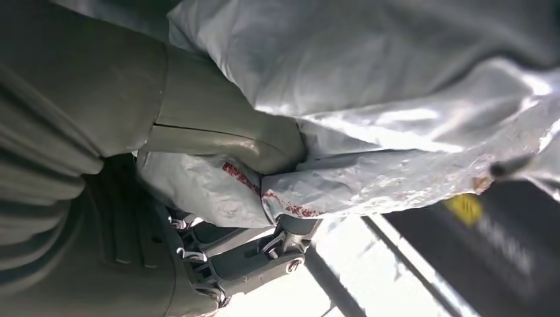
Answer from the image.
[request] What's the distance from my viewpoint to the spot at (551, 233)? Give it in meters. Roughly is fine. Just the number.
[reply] 0.27
